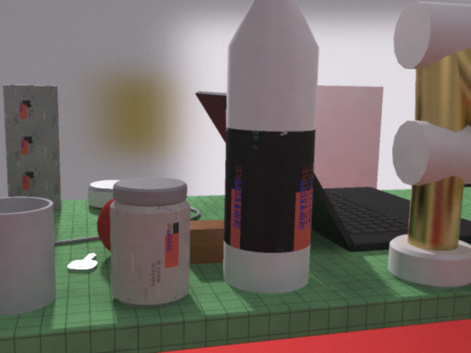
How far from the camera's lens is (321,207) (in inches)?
25.77

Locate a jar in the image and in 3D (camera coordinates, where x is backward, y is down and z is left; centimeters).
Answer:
[150,242], at (-46.4, 5.6, 7.2)

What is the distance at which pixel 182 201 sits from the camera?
48.4cm

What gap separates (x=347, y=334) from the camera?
250.3 cm

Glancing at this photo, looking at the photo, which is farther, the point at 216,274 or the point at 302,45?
the point at 216,274

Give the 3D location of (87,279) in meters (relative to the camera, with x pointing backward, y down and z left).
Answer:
(-0.549, 0.103, 0.149)

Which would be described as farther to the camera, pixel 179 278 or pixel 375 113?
pixel 375 113

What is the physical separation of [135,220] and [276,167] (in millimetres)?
136

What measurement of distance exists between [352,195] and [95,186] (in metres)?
0.431

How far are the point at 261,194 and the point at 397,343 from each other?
2.167m

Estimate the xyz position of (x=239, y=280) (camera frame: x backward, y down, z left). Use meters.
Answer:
(-0.530, 0.101, -0.004)

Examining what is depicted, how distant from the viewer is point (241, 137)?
509 millimetres

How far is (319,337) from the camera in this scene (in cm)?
246.7

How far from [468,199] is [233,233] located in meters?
0.634

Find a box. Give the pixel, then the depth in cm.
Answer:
(32, 142), 81.0 cm

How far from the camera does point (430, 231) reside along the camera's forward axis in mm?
552

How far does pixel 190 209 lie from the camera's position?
85.4cm

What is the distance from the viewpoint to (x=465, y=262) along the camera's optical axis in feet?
1.772
